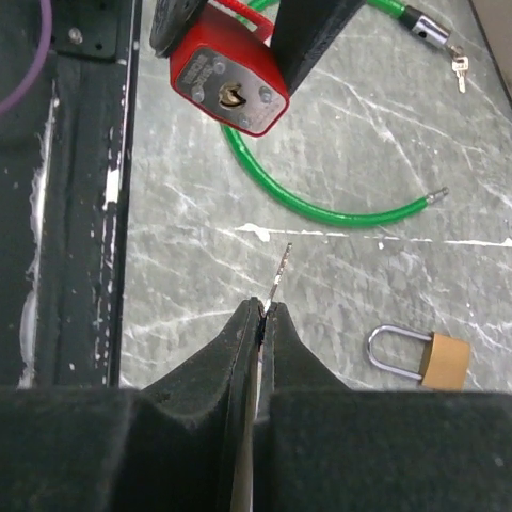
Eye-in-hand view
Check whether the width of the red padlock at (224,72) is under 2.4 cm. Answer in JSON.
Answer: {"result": false}
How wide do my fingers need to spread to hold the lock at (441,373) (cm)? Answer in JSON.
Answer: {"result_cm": 5}
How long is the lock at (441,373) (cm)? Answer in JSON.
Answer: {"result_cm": 11}
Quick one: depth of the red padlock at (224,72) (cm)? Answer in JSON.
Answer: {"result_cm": 12}
